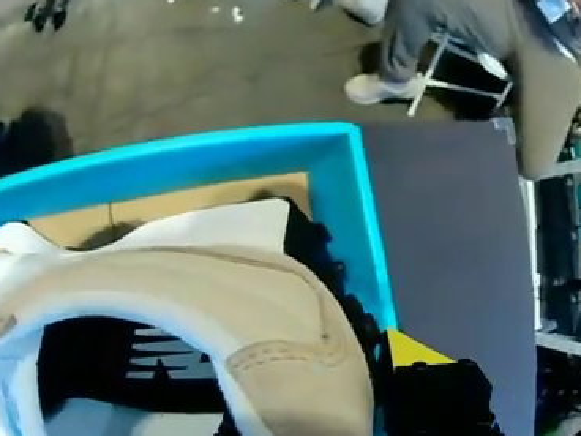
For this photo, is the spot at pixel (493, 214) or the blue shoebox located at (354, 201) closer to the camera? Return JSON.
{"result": "blue shoebox located at (354, 201)"}

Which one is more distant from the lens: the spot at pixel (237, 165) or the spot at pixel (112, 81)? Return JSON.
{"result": "spot at pixel (112, 81)"}

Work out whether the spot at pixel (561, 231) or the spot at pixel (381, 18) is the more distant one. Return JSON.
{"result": "spot at pixel (381, 18)"}

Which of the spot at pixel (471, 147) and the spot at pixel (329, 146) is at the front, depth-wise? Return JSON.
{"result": "spot at pixel (329, 146)"}

